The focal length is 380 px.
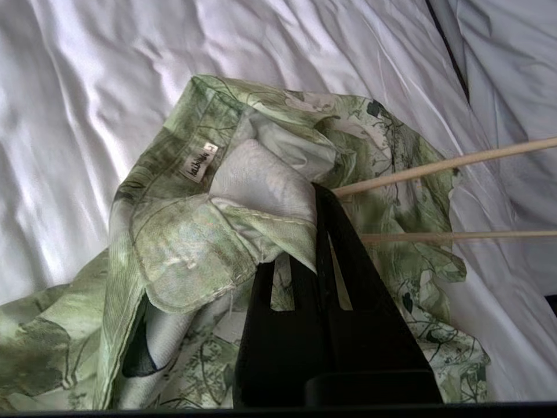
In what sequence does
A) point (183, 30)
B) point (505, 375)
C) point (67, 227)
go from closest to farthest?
point (67, 227), point (183, 30), point (505, 375)

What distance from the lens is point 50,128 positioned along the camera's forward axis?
263 millimetres

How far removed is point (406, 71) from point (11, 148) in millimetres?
452

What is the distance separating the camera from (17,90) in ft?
0.850

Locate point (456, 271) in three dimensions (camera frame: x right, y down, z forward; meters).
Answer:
(0.181, 0.064, 0.382)

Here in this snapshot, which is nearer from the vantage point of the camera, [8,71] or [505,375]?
[8,71]

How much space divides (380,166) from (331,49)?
0.515ft

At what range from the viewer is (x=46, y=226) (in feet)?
0.803

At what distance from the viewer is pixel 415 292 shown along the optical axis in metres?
0.372

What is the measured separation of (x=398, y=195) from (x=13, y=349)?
0.354 m

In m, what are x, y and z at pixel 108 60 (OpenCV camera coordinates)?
(-0.139, -0.121, 0.302)

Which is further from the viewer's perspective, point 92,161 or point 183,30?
point 183,30

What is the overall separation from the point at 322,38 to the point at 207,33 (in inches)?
5.63

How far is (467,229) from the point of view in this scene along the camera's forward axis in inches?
18.78

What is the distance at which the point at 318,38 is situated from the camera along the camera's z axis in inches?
16.92

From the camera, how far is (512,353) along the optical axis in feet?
1.468

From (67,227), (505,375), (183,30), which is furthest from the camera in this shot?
(505,375)

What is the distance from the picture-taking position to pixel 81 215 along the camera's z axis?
0.845 feet

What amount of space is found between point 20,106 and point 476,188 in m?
0.521

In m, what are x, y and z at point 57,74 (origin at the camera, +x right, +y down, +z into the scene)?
(-0.167, -0.102, 0.278)

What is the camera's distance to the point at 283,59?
39.4cm

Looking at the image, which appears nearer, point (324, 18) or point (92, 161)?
point (92, 161)

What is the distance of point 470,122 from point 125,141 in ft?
1.583
